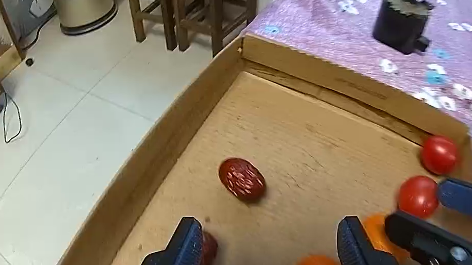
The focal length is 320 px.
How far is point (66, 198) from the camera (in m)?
0.957
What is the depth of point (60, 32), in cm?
155.2
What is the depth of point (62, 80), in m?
1.307
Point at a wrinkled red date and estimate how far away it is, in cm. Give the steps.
Pixel: (240, 177)
Opposite edges: (223, 160), (260, 197)
Size in the image = √((260 - 223)² + (197 - 160)²) = 52 px
Physical size ≈ 3.1 cm
Depth = focal length × physical size / size in the image = 320 × 3.1 / 52 = 19.1 cm
